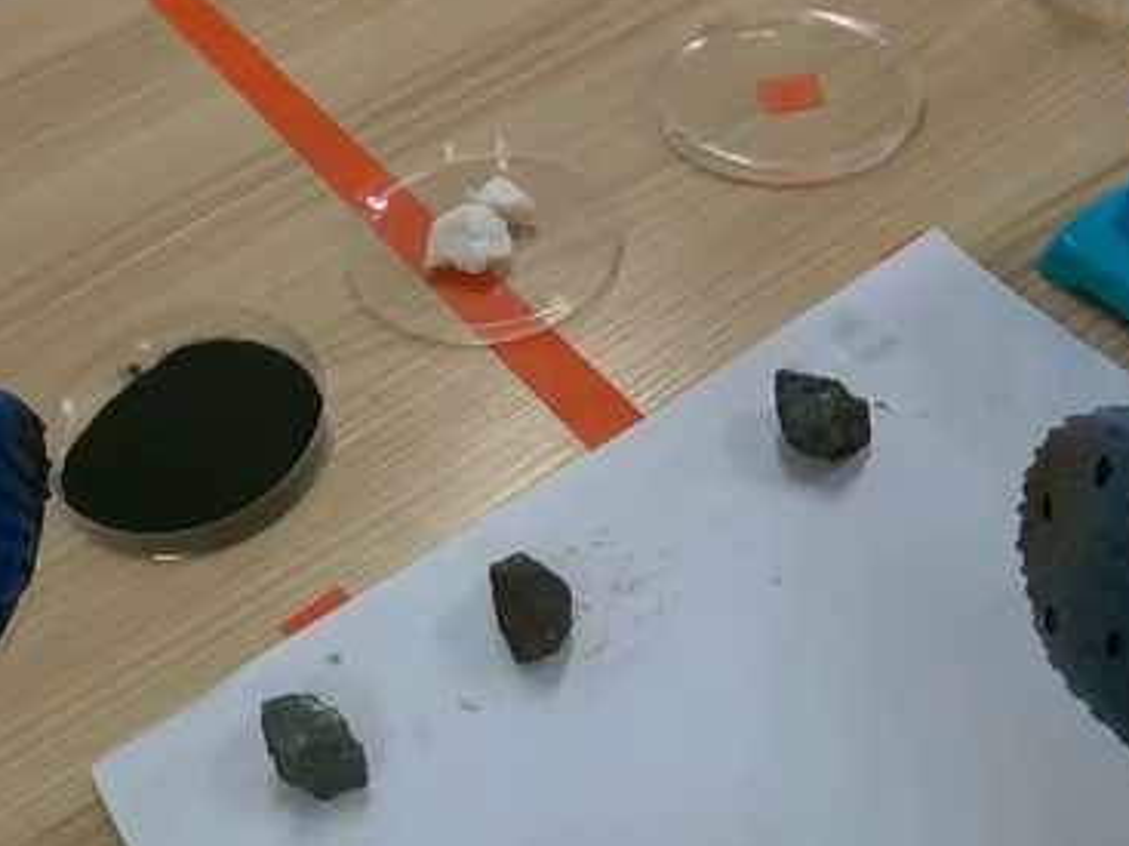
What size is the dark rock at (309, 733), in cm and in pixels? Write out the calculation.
Actual size: about 2.6 cm
Endpoints: (295, 696), (333, 797)
Size in the image = sqrt((333 - 295)^2 + (797 - 696)^2) = 108 px
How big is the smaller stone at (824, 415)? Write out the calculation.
Actual size: about 2.4 cm
Endpoints: (776, 415), (869, 415)
Size in the image = 869 - 776 = 93 px
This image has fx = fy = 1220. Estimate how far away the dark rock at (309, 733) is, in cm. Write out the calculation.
Depth = focal length * actual size / size in the image = 1220 * 2.6 / 108 = 29.4 cm
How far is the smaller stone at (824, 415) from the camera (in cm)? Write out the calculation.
Depth = focal length * actual size / size in the image = 1220 * 2.4 / 93 = 31.5 cm
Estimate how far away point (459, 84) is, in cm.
45.8
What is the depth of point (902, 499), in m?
0.321
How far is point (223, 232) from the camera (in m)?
0.426
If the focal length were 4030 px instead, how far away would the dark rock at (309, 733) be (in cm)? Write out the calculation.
Depth = focal length * actual size / size in the image = 4030 * 2.6 / 108 = 97.0 cm
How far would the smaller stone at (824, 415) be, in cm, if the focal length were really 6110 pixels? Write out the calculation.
Depth = focal length * actual size / size in the image = 6110 * 2.4 / 93 = 157.7 cm
